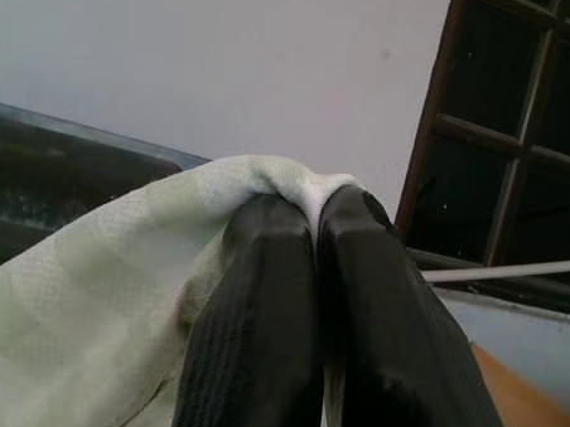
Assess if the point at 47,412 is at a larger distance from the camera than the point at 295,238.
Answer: Yep.
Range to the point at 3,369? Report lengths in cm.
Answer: 9.7
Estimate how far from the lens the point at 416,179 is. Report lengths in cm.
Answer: 87.7
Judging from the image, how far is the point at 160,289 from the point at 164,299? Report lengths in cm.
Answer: 0.2
